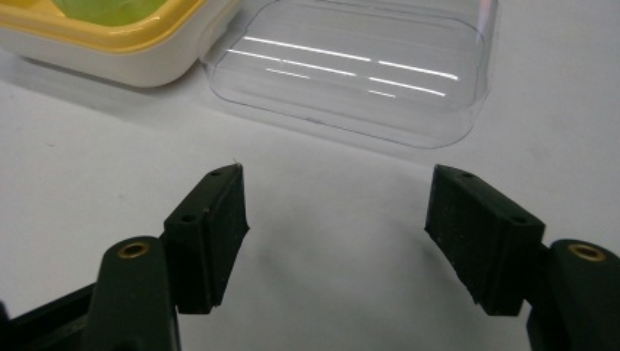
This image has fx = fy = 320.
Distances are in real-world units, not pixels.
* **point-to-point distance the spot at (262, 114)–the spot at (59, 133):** 10.2 centimetres.
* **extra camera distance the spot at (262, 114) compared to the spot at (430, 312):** 5.0 centimetres.
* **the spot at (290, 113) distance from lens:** 14.9 centimetres.
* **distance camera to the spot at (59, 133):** 15.5 centimetres.
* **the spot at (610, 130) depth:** 13.2 centimetres.
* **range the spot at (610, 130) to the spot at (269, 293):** 15.3 centimetres.
